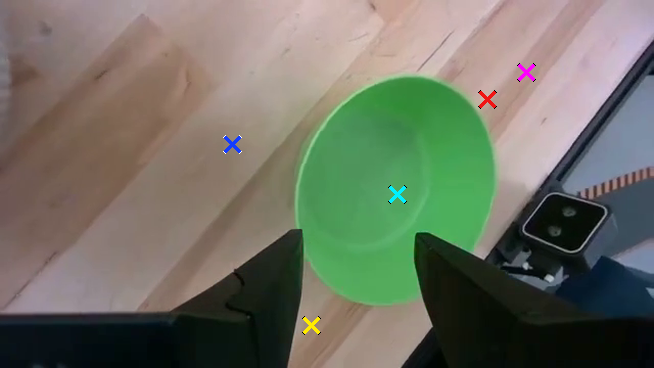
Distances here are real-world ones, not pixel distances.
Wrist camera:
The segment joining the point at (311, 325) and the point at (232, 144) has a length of 5.1 in.
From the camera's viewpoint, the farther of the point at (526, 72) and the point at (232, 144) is the point at (526, 72).
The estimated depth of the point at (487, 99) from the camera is 9.3 in.
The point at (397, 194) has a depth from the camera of 8.6 in.
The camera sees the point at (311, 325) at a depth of 8.6 in.
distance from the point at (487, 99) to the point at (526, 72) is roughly 1.7 in
